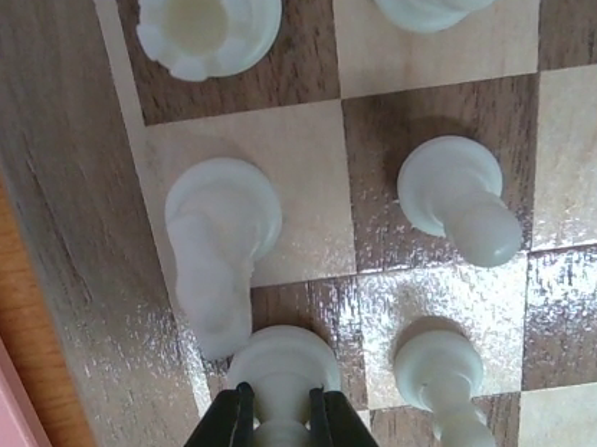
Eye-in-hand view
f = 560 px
Question: Is the point at 298,105 out past 100mm from the camera?
Answer: no

Question: Distance of the point at 17,108 from camera < 40mm?
Answer: no

Question: please estimate depth for the point at 222,101
Report lengths in millimeters.
Answer: The distance from the camera to the point at 222,101 comes out to 84mm.

Question: depth of the point at 435,157
Report lengths in millimeters.
Answer: The point at 435,157 has a depth from the camera of 84mm.

Question: From where this photo was taken, how far away is the point at 160,326 in millimeters?
Answer: From the viewpoint of this photo, the point at 160,326 is 100mm away.

